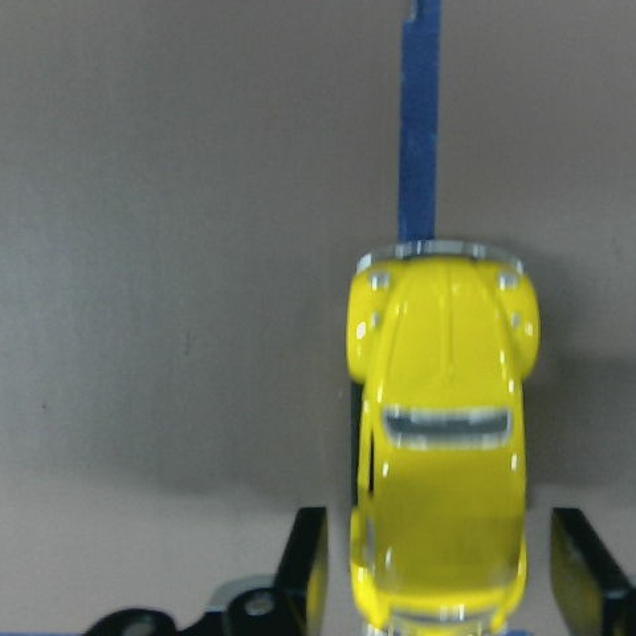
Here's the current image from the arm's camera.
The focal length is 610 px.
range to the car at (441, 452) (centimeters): 13.7
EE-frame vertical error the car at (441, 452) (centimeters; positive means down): -3.0
